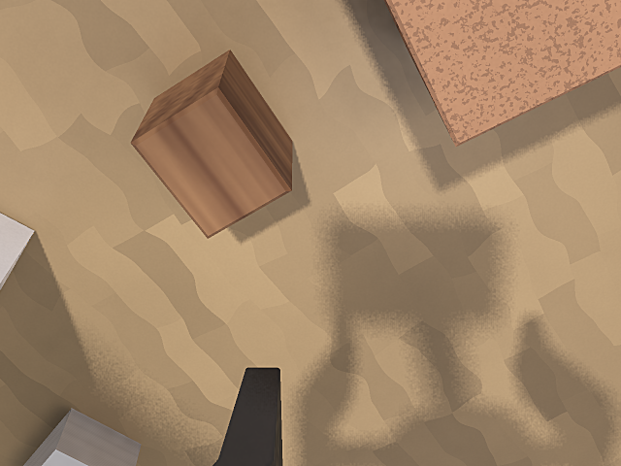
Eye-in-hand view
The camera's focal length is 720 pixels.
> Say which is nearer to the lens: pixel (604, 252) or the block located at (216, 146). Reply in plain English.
That would be the block located at (216, 146).
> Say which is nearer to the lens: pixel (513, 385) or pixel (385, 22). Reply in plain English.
That would be pixel (385, 22).
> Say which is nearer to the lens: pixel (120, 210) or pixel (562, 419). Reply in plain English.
That would be pixel (120, 210).
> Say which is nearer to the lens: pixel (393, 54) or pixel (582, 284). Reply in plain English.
That would be pixel (393, 54).
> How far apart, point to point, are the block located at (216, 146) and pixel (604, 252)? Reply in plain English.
I get 0.139 meters.
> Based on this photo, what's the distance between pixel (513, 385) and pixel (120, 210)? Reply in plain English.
My estimate is 0.156 meters.
